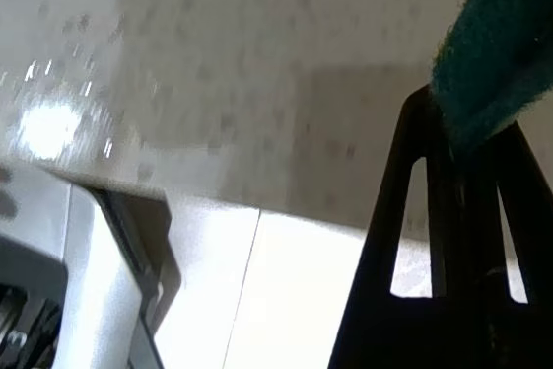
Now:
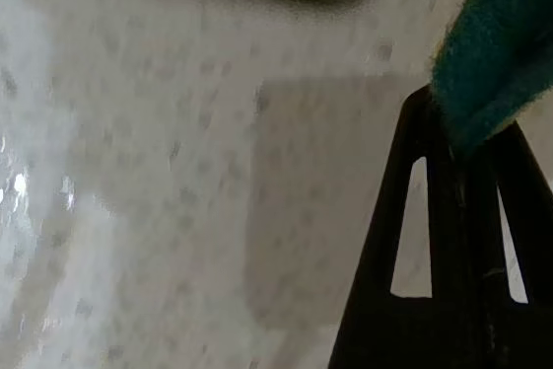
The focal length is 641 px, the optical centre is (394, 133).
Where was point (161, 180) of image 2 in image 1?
out of view
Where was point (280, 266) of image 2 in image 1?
[385, 57]
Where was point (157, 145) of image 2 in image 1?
out of view
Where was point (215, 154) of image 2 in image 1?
out of view
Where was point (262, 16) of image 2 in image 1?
out of view
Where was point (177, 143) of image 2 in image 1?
out of view
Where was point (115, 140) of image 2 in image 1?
out of view
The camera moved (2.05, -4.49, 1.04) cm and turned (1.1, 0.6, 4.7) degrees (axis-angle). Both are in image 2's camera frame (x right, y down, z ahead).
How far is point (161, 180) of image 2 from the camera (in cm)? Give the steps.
In image 1: out of view, so can't triangulate
Estimated depth ≈ 13.5 cm
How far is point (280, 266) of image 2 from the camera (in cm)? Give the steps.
In image 1: (385, 57)
Lens distortion: small
Corrected for the turn = (385, 57) rotated by (-1.1, -0.6, -4.7) degrees = (373, 71)
Disparity in y = 71 − 266 = -195 px
Pixels from centre = 71 − 133 = -62 px
Depth = (focal length × move down − pixels from centre × move ahead) ÷ disparity = (641 × (-4.49) − (-62) × 1.04) ÷ (-195) = (-2878.09 − (-64.48)) ÷ (-195) = -2813.61 ÷ (-195) = 14.4 cm
